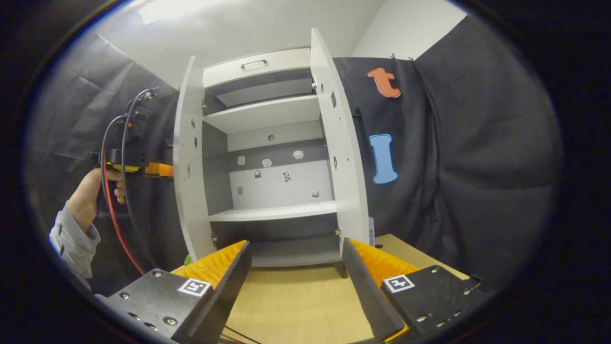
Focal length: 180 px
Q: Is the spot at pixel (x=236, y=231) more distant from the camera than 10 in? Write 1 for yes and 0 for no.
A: 1
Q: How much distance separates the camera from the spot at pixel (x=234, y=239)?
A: approx. 31.1 in
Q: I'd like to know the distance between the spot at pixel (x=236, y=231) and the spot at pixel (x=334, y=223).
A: approx. 21.1 in
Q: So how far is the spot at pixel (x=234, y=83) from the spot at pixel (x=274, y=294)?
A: approx. 39.6 in
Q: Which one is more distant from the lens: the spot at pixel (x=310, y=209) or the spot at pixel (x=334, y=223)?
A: the spot at pixel (x=334, y=223)
